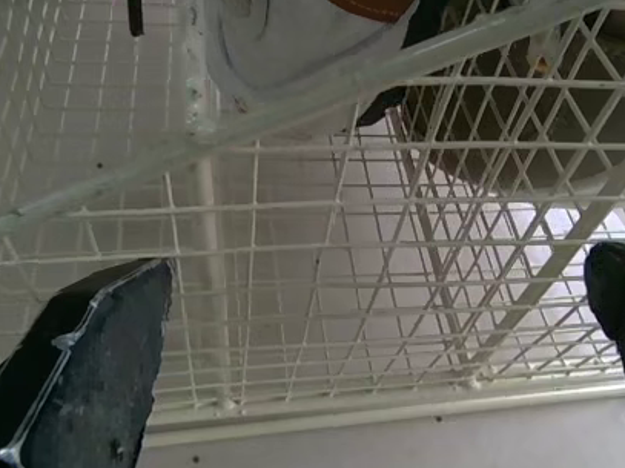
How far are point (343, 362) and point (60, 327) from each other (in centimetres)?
14.4

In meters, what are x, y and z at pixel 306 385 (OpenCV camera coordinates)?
(-0.002, 0.050, 0.202)

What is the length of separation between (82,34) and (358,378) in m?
0.20

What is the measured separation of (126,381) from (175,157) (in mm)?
40

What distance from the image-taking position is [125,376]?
0.08 metres

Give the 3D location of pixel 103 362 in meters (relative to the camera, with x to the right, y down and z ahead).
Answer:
(-0.026, 0.016, 0.075)

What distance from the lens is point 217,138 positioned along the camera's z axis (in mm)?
102

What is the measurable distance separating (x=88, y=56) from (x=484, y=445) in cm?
23.0

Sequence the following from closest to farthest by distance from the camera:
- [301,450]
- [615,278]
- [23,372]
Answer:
[23,372], [615,278], [301,450]

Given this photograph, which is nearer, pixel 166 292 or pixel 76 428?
pixel 76 428

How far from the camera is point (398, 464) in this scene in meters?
0.19

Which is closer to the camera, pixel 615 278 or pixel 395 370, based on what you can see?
pixel 615 278

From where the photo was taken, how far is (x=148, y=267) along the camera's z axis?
0.302 feet

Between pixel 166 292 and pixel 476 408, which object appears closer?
pixel 166 292

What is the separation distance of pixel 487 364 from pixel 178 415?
0.10 m

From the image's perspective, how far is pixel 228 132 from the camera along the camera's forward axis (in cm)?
10.2

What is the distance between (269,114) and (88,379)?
1.98 inches

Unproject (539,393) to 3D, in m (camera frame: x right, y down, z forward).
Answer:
(0.078, 0.055, 0.205)

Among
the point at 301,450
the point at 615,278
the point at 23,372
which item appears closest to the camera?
the point at 23,372

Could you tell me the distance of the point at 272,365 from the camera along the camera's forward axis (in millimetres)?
201

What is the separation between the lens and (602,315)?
9.7cm

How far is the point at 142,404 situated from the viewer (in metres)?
0.09

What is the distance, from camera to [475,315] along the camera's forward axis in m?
0.20
